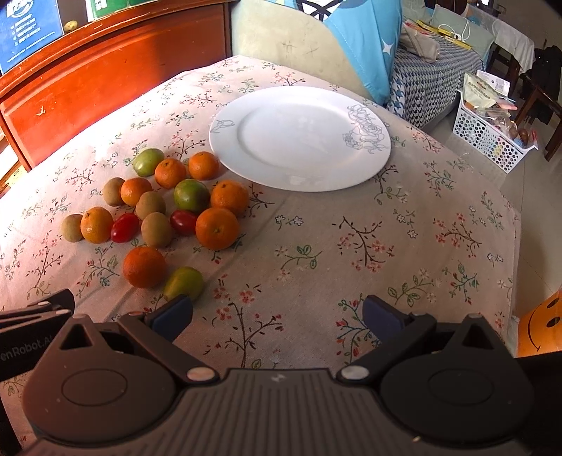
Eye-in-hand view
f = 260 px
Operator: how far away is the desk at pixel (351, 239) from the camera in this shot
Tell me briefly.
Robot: 21.1cm.
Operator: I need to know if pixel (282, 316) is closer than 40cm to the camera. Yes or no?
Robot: Yes.
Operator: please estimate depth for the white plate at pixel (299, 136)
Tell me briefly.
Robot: 27.9cm.
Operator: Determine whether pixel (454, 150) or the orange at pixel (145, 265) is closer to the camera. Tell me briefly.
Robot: The orange at pixel (145, 265), by the look of it.
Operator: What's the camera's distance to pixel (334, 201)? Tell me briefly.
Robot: That's 23.3cm.
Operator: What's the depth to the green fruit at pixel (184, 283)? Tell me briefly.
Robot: Approximately 16.5cm.
